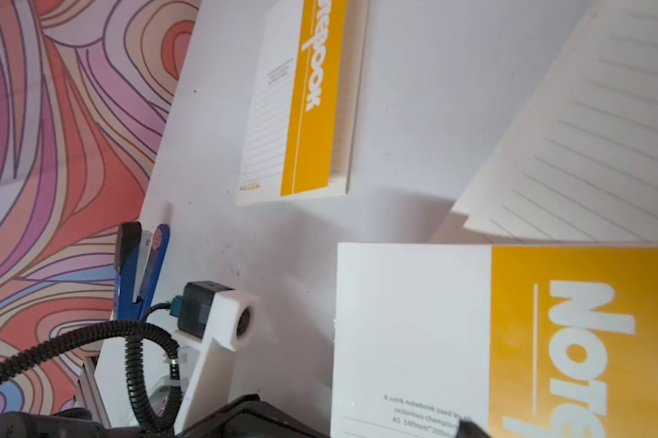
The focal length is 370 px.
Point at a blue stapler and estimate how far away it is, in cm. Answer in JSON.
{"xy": [141, 245], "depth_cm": 49.8}
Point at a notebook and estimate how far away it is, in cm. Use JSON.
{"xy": [304, 97], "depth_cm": 32.4}
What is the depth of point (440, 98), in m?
0.24
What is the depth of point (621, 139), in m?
0.16
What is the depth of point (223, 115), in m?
0.45
